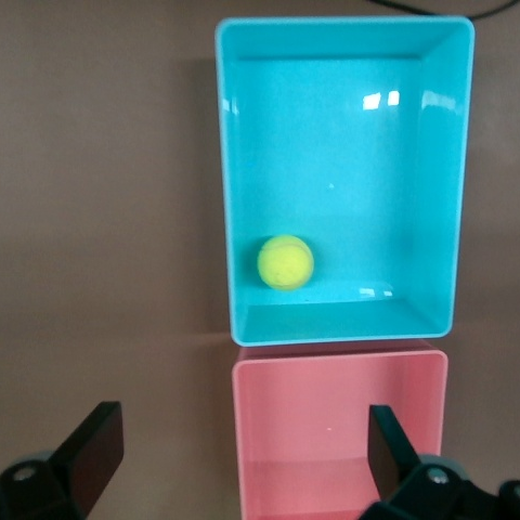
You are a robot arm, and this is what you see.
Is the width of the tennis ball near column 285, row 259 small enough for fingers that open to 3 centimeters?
no

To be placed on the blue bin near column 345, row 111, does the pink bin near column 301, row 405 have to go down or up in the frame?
up

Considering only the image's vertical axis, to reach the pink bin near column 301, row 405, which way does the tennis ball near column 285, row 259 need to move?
down

